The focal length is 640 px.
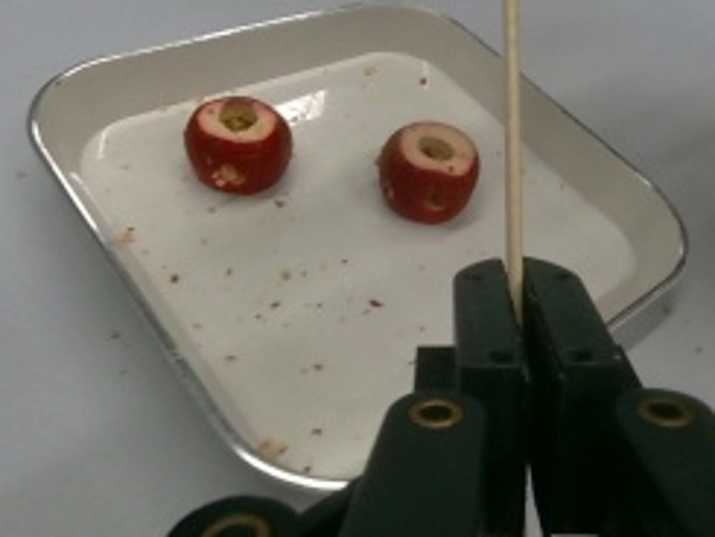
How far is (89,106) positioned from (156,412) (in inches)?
3.82

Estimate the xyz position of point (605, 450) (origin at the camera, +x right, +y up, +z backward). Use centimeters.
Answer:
(2.8, -2.0, -6.7)

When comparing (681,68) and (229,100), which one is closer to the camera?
(229,100)

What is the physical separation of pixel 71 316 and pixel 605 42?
0.829 ft

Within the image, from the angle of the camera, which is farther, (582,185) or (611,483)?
(582,185)

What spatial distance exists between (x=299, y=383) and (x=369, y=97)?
0.384 ft

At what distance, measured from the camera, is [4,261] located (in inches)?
6.72

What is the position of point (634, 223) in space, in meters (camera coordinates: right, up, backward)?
(0.091, 0.015, -0.198)

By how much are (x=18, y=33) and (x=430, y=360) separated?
0.685 ft

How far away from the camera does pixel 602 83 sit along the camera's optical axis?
10.39 inches

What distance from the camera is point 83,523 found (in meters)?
0.133

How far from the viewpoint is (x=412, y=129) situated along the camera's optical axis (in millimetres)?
188

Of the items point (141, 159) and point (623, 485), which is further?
point (141, 159)

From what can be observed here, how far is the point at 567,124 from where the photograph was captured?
0.211 metres

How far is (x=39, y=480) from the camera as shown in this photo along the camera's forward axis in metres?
0.138

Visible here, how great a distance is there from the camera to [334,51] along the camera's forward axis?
9.30 inches

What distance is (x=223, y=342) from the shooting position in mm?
159
